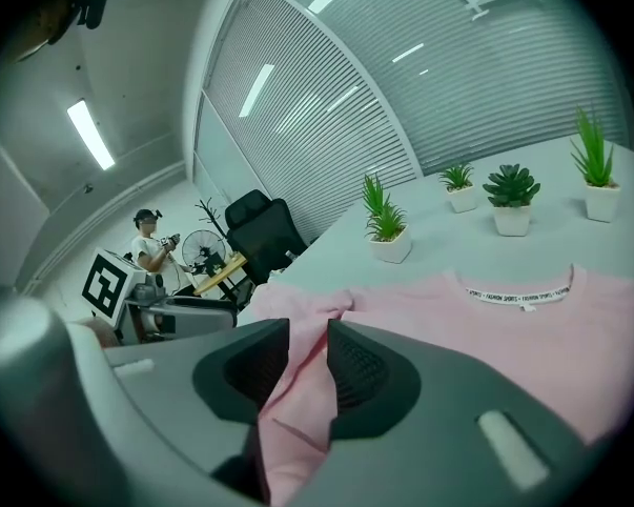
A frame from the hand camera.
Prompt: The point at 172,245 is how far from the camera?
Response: 1.124 m

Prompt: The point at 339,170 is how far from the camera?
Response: 0.801 m

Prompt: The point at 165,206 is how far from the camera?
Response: 2.255 m

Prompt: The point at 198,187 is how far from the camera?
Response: 2.498 m

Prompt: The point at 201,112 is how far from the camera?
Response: 1.091 m

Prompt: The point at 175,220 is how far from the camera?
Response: 2.354 m

